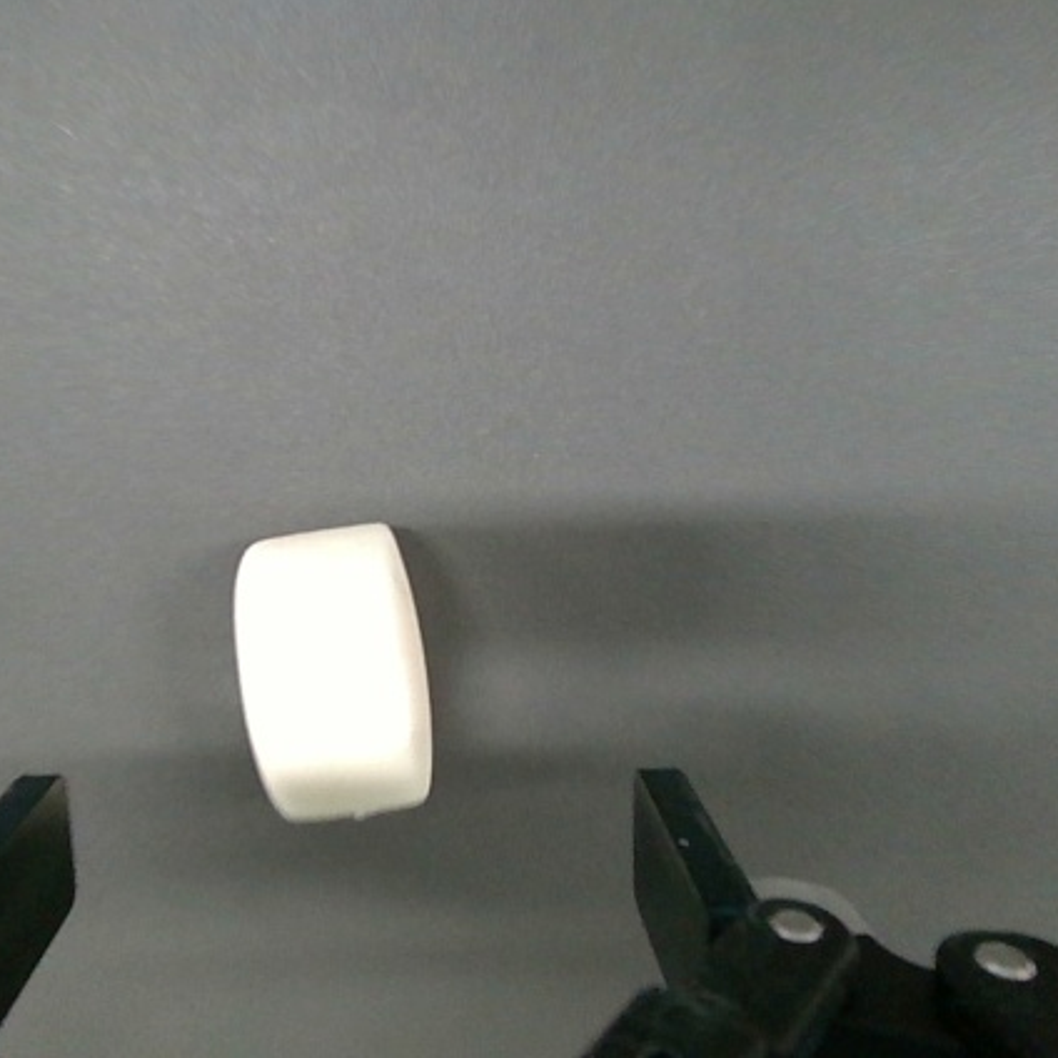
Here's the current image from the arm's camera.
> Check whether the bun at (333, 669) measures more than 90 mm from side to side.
No.
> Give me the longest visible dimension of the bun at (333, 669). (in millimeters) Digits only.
61
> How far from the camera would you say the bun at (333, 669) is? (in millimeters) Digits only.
194
